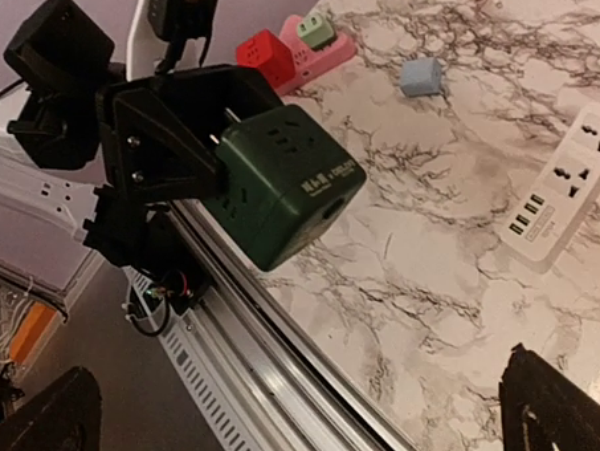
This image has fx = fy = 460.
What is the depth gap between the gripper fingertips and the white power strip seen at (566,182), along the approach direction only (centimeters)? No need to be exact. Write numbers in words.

twenty-three centimetres

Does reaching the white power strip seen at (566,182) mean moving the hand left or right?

right

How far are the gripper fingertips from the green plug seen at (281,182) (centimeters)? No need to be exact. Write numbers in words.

eleven centimetres

